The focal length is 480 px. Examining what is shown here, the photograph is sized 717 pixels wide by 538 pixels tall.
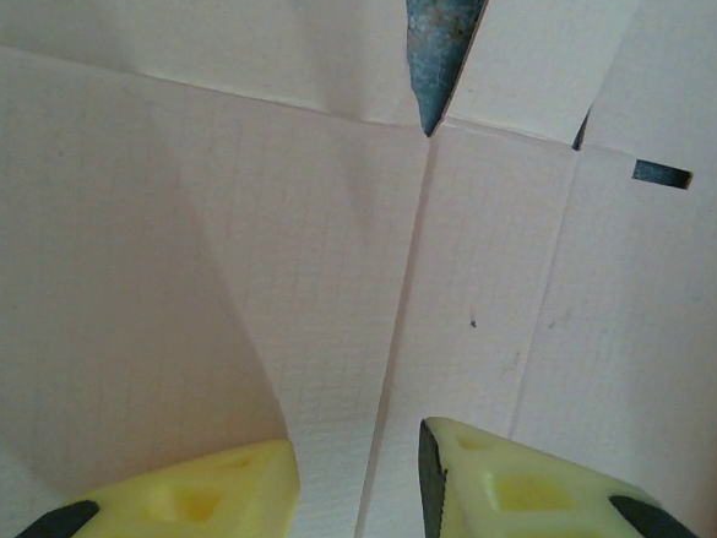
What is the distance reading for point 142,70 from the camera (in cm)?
6.5

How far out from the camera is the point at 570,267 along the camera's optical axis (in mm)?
114

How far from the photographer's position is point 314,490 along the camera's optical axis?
3.81 inches

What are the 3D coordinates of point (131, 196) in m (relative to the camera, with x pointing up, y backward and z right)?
(0.010, -0.068, -0.033)

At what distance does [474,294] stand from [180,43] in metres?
0.072

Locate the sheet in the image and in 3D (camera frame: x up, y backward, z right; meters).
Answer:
(327, 278), at (-0.002, -0.086, -0.006)

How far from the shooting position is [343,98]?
3.10 inches

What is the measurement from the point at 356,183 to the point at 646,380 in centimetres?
11.1

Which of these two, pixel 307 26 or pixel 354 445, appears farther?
pixel 354 445

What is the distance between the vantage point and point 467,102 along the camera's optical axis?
9.0 centimetres

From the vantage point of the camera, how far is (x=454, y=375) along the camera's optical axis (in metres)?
0.106

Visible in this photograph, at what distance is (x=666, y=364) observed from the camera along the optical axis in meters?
0.142

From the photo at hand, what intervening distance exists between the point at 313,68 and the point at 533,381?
8.8cm

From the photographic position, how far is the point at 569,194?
10.7 cm

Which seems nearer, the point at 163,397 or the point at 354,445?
the point at 163,397

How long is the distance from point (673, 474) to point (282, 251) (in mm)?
158

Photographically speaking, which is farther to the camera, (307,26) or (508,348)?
(508,348)

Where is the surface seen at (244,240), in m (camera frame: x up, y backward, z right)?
(0.005, -0.077, -0.018)
